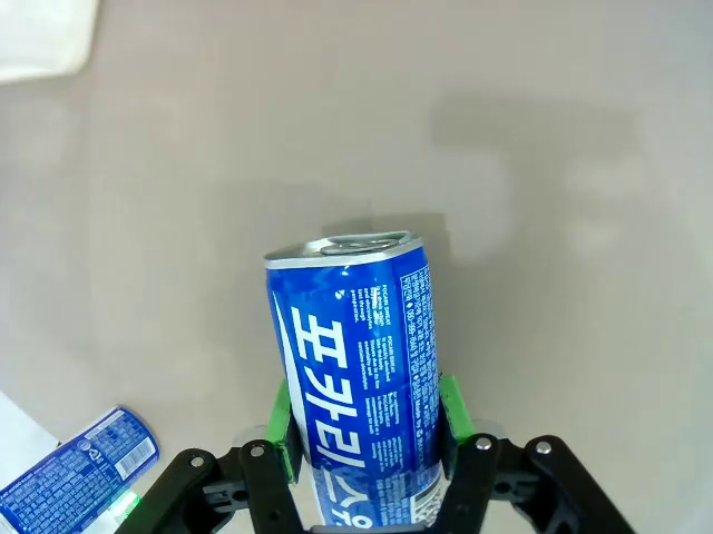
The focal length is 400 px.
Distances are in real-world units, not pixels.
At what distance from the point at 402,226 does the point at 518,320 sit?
0.06 meters

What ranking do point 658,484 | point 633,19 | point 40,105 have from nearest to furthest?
point 633,19
point 658,484
point 40,105

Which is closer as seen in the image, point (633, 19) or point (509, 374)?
point (633, 19)

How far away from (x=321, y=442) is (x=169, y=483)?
0.04 m

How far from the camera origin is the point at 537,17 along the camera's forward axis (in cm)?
11.8

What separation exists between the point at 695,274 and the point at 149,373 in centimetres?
28.5

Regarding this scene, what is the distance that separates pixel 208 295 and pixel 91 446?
0.470 feet

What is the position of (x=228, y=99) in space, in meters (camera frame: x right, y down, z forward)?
(-0.055, -0.075, 0.160)

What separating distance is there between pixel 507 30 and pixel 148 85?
163 millimetres

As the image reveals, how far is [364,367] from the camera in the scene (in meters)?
0.10

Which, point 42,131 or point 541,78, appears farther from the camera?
point 42,131

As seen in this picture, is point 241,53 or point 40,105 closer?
point 241,53

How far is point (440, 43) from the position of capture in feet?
0.43

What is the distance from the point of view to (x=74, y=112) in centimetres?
18.8

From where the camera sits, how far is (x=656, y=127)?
0.380 feet

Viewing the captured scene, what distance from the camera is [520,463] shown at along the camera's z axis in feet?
0.33

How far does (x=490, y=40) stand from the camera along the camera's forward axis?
126 mm

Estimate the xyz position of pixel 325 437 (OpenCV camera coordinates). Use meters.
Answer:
(-0.009, 0.047, 0.112)

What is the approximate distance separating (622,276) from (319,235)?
122 millimetres

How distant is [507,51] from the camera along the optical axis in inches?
4.94

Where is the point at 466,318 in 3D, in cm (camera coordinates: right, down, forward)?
(4.3, 1.7, 15.9)

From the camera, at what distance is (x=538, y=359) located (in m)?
0.15

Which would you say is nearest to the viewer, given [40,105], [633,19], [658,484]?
[633,19]
